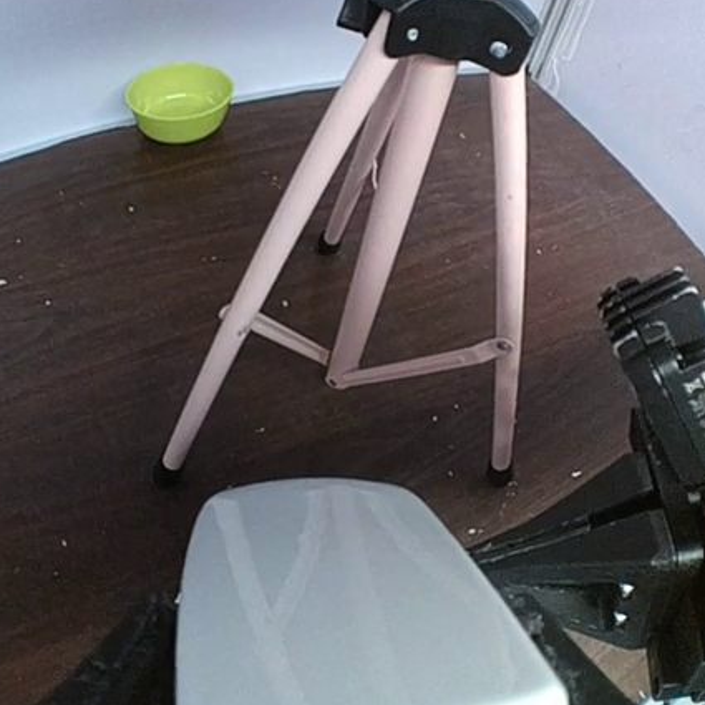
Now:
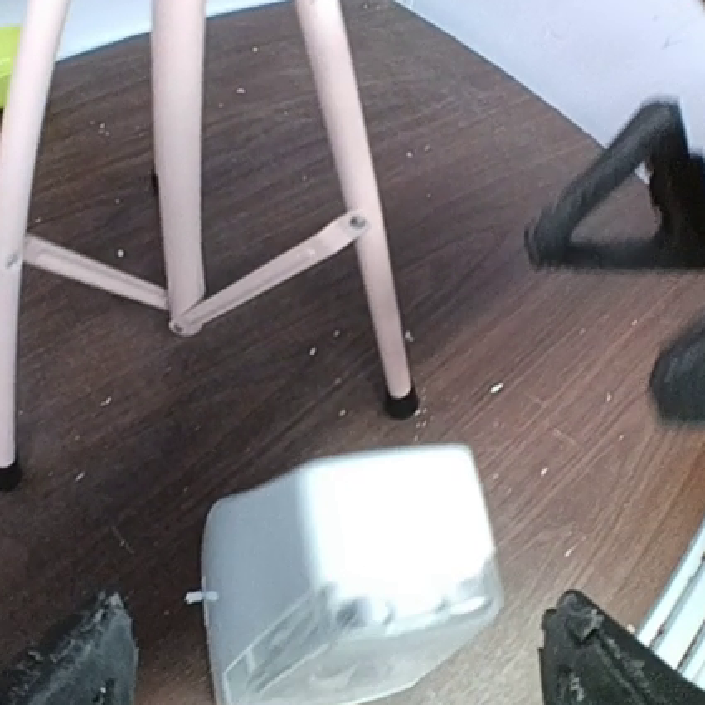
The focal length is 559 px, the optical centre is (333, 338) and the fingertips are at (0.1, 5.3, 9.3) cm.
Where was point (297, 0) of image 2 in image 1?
[498, 193]
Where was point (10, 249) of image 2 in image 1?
[245, 322]
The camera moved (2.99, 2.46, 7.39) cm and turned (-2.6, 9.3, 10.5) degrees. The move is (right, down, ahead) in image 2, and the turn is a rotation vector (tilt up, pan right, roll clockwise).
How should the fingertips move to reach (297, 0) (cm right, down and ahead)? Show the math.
Match in image 1: (498, 193)
Lens distortion: too large to triangulate
Depth ≈ 15.1 cm
Right of the camera ≈ -1.1 cm
Down from the camera ≈ -10.4 cm
Offset = (right, down, depth) - fingertips = (-1.1, -10.4, 15.1) - (0.1, 5.3, 9.3) = (-1.2, -15.7, 5.8) cm
Would the fingertips close on that exact spot? no
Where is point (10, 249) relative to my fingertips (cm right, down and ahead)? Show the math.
Match in image 1: (245, 322)
Lens distortion: too large to triangulate
Depth ≈ 17.4 cm
Right of the camera ≈ -11.4 cm
Down from the camera ≈ -3.2 cm
Offset = (right, down, depth) - fingertips = (-11.4, -3.2, 17.4) - (0.1, 5.3, 9.3) = (-11.5, -8.5, 8.1) cm
Would the fingertips close on that exact spot? no
